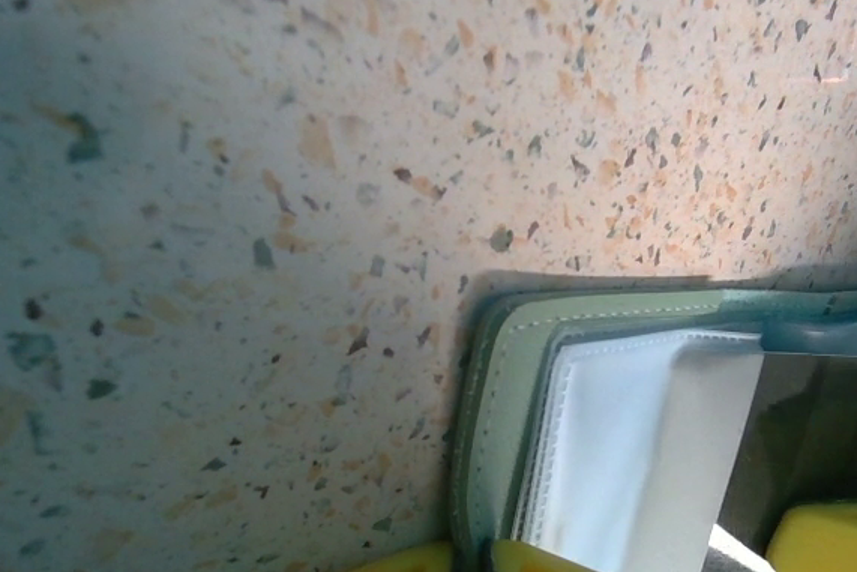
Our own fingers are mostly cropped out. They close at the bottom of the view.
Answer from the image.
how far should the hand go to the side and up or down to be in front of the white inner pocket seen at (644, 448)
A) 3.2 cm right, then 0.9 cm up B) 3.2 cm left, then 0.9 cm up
A
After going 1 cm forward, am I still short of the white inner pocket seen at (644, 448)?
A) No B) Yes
B
